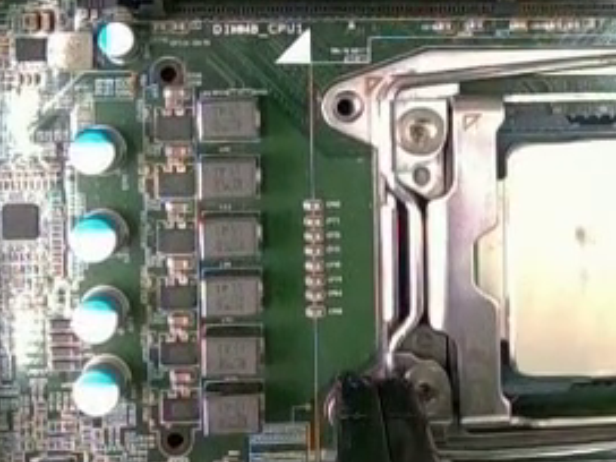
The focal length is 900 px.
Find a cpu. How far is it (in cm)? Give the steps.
Location: (610, 263)
Edge pixels: (608, 139), (608, 374)
Size in the image = 374 - 139 = 235 px
Actual size ≈ 4.3 cm
Depth = focal length * actual size / size in the image = 900 * 4.3 / 235 = 16.5 cm
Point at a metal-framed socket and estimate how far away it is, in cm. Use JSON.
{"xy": [429, 241], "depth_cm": 16.2}
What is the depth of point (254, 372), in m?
0.160
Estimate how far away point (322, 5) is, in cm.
16.5
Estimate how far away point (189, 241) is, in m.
0.163
